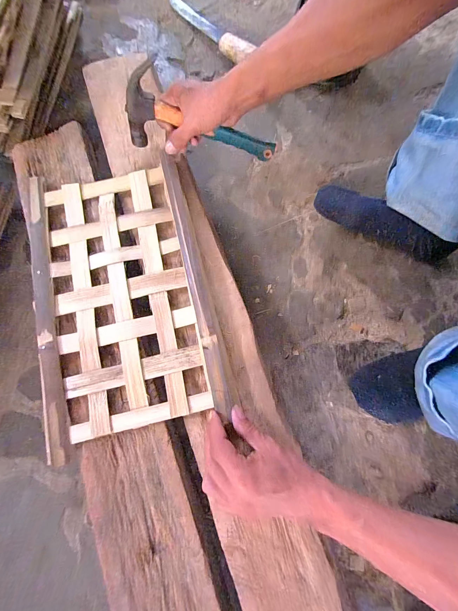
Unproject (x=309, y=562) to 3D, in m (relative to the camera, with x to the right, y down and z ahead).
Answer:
(0.090, 0.288, 0.300)

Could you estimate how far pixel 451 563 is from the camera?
21.7 centimetres

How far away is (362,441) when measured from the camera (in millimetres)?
388

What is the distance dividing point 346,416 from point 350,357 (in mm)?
83

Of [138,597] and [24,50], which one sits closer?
[138,597]

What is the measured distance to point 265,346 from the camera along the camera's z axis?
1.330 ft

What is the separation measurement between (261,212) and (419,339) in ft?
1.057

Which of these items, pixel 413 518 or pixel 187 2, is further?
pixel 187 2

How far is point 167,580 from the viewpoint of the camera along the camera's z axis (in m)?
0.288

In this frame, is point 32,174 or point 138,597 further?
point 32,174

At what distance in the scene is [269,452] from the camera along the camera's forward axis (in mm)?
281

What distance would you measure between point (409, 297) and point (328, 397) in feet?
0.702

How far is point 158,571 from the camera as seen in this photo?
0.289m

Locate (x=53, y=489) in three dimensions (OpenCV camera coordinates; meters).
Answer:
(-0.224, 0.235, 0.342)

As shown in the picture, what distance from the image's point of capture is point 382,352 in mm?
407

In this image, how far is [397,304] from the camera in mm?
432

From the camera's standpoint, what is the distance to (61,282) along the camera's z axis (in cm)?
36.3

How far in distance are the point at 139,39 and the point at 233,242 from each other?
0.491 m

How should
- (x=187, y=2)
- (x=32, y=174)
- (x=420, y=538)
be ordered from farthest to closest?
(x=187, y=2) → (x=32, y=174) → (x=420, y=538)

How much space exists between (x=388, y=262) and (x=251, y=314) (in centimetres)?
24.3

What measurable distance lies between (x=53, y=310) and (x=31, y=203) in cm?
16.5

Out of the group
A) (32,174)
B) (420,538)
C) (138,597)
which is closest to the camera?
(420,538)

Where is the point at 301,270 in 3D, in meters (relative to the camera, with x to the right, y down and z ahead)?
(0.117, -0.056, 0.431)
